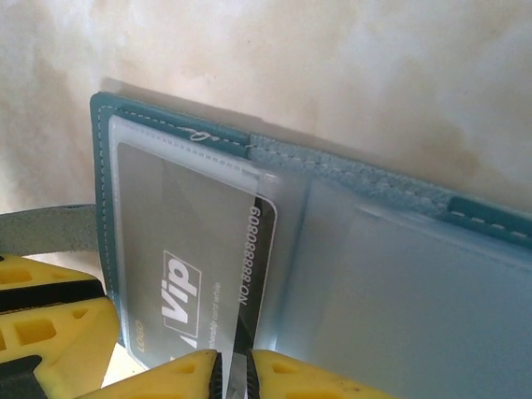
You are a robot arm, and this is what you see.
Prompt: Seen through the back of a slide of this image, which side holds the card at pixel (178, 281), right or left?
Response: Right

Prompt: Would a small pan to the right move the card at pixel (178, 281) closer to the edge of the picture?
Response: Yes

